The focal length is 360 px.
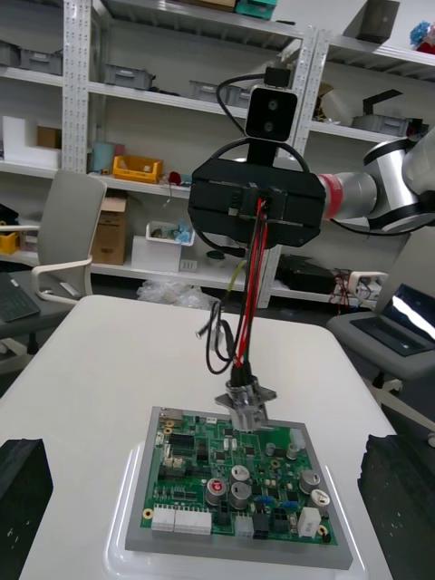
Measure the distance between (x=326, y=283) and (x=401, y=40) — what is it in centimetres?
181.1

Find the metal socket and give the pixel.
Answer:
(246, 410)

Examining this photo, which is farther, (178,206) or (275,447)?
(178,206)

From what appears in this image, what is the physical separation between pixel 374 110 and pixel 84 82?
2164mm

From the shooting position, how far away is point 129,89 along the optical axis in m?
2.266

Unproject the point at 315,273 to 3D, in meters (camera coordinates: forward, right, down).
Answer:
(2.932, 0.835, -0.128)

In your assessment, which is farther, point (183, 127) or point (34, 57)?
point (183, 127)

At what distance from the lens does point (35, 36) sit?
7.908 ft

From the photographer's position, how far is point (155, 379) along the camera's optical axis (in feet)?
2.386

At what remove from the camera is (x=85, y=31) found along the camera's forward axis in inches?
84.39

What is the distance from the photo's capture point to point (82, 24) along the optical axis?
2.131 m

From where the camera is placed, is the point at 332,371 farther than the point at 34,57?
No

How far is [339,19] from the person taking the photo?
7.968 ft

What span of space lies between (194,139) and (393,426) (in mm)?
2449

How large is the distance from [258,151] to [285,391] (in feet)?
1.849

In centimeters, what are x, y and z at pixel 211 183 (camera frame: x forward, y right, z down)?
(30.3, -0.2, -9.0)

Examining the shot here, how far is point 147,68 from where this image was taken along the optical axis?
2.626 meters

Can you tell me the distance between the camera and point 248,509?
1.058ft
